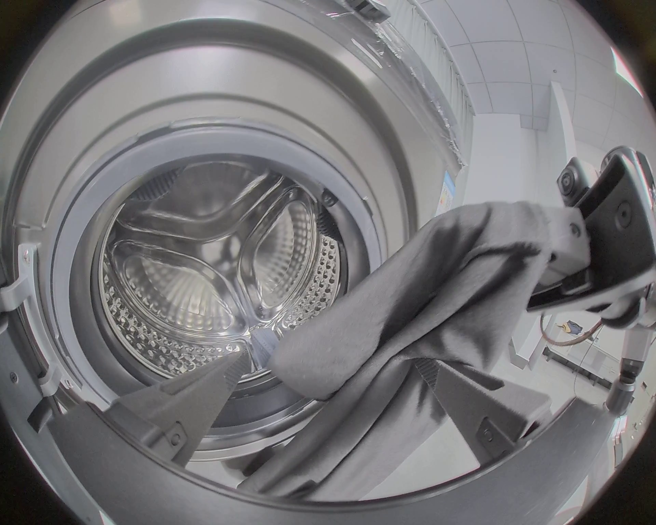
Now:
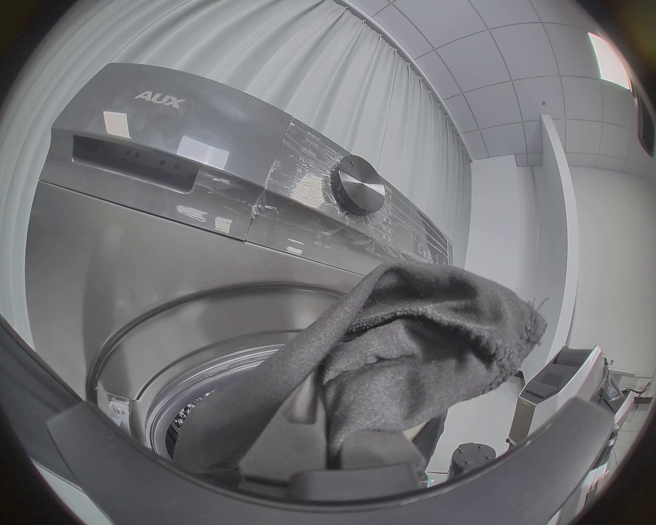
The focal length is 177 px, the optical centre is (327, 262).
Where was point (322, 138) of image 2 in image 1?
out of view
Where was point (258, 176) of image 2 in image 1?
out of view
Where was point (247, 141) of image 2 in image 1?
out of view
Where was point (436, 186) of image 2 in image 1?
hidden
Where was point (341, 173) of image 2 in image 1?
out of view
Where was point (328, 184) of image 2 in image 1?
out of view
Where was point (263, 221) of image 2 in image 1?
out of view
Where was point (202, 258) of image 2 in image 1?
out of view
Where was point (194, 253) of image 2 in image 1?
out of view
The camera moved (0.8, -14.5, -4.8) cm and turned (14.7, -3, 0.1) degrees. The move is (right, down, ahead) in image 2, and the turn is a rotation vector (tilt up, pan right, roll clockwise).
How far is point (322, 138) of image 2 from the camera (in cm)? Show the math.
In image 1: out of view, so can't triangulate
Depth ≈ 15.0 cm
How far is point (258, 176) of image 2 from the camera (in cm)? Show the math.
In image 1: out of view, so can't triangulate
Depth ≈ 11.1 cm
